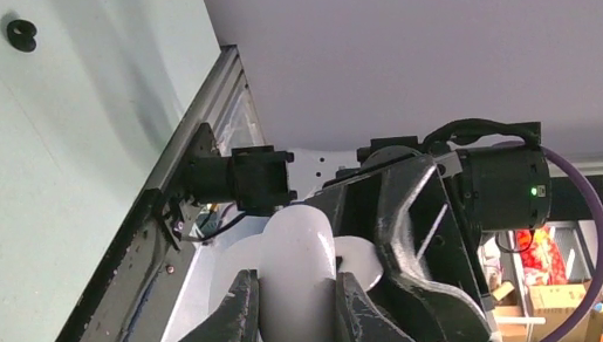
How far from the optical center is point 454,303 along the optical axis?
226 millimetres

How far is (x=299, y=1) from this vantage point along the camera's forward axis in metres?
0.834

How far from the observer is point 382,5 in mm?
817

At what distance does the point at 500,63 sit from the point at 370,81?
21.7 cm

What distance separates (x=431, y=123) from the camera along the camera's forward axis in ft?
3.093

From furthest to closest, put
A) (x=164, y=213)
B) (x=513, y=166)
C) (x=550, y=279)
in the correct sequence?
(x=550, y=279) → (x=164, y=213) → (x=513, y=166)

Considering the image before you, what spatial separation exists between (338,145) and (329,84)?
137mm

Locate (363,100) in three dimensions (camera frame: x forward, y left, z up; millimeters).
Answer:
(933, -113, 128)

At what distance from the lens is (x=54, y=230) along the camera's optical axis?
0.445m

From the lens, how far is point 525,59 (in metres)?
0.834

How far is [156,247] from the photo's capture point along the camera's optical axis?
597mm

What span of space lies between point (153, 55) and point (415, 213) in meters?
0.502

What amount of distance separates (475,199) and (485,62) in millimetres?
606

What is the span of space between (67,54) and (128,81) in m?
0.099

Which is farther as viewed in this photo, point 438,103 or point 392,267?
point 438,103

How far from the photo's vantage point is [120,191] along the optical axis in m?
0.548

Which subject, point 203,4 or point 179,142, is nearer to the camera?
point 179,142

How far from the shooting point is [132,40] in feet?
1.963

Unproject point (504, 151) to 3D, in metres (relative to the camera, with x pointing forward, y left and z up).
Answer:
(0.322, -0.130, 0.012)

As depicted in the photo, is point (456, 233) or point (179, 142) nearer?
point (456, 233)

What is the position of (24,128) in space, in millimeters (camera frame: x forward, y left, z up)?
(422, 230, 35)

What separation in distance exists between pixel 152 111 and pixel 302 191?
0.683 ft

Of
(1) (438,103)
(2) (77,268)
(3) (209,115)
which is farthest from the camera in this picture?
(1) (438,103)
